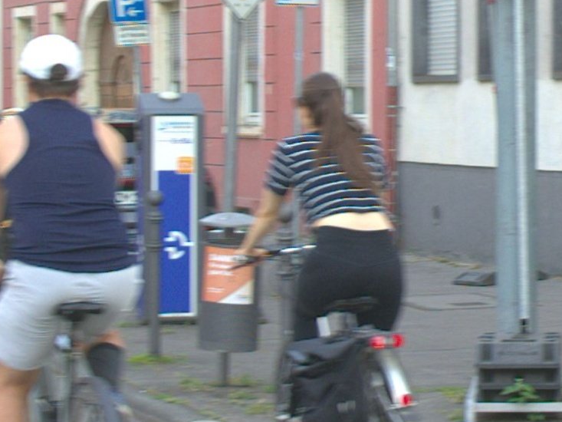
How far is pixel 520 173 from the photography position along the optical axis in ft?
80.3

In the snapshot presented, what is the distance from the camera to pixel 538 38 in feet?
79.2

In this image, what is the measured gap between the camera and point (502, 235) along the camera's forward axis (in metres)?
25.1

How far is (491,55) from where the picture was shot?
82.4 ft

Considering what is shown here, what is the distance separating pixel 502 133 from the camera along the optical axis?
82.1 ft

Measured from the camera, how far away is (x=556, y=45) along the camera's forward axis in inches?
946

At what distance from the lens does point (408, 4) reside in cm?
2742

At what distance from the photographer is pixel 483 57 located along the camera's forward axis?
84.4ft

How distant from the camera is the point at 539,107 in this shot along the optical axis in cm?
2374
